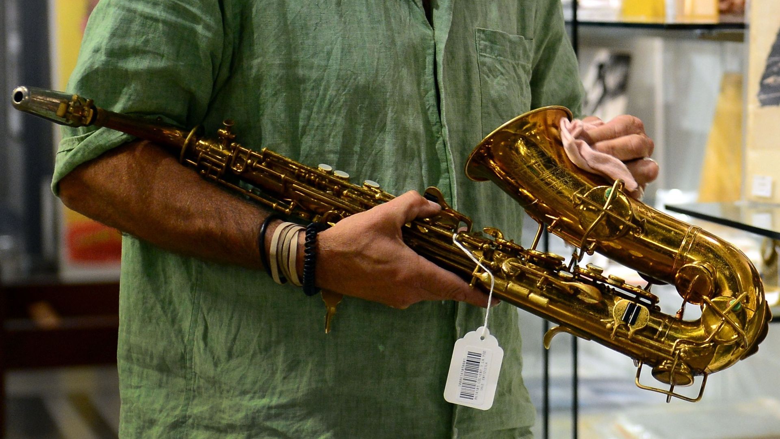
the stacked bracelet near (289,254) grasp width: 8 cm
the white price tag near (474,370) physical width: 4 cm
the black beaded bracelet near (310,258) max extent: 6 cm
